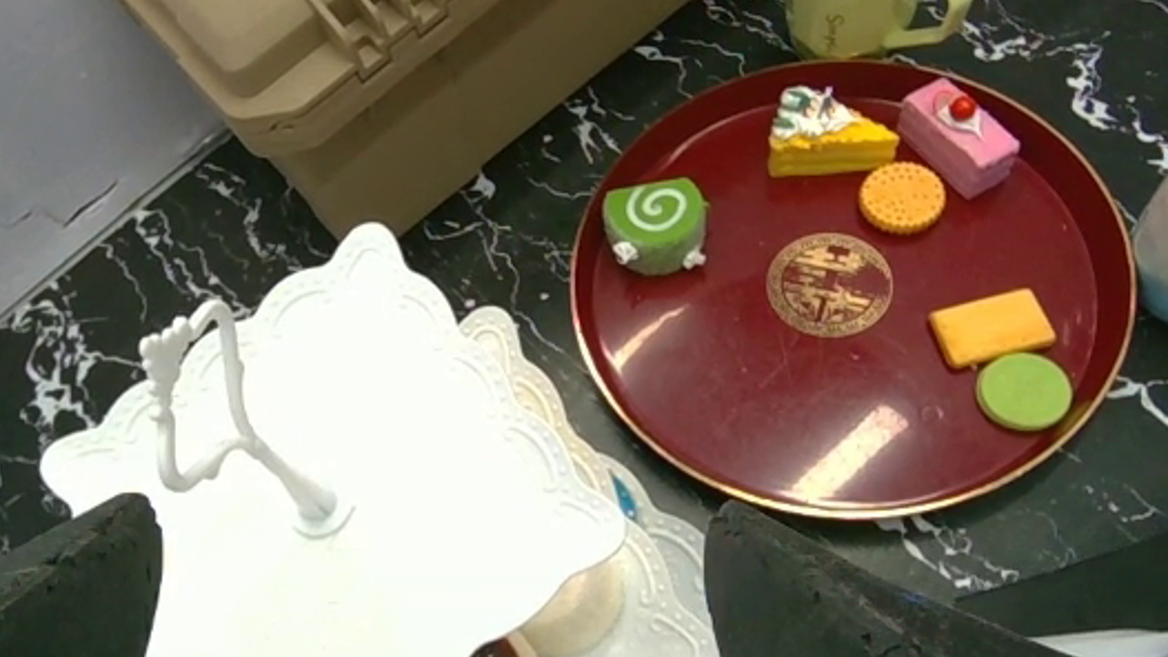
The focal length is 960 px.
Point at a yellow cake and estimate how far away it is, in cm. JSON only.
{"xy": [824, 138], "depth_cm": 57.1}
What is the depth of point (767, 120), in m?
0.62
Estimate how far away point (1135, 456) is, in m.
0.49
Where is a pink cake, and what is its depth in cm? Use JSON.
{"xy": [969, 145], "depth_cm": 54.5}
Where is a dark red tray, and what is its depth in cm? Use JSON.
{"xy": [824, 422], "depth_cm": 53.4}
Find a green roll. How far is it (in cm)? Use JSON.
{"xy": [653, 211], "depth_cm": 57.9}
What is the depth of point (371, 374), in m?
0.32
